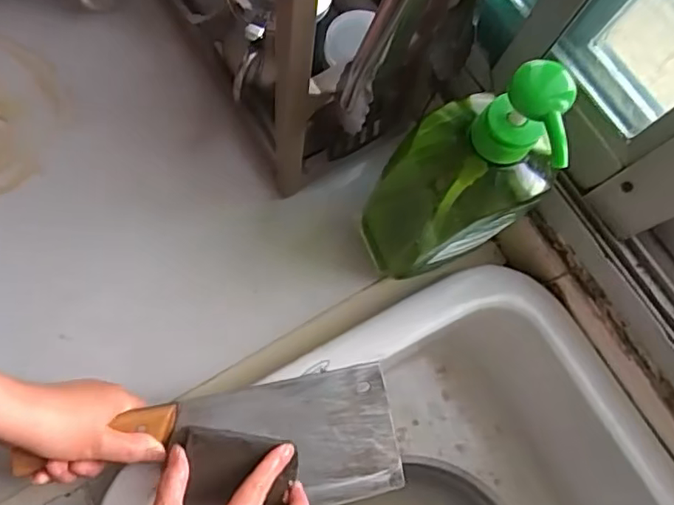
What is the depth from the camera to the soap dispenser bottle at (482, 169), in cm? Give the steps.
Opposite edges: (361, 227), (575, 100)
Real size parallel to the image plane ≈ 18.0 cm
Size in the image = sqrt((575 - 361)^2 + (227 - 100)^2) = 249 px
Focal length ≈ 590 px
Distance = focal length * real size / size in the image = 590 * 18.0 / 249 = 42.7 cm
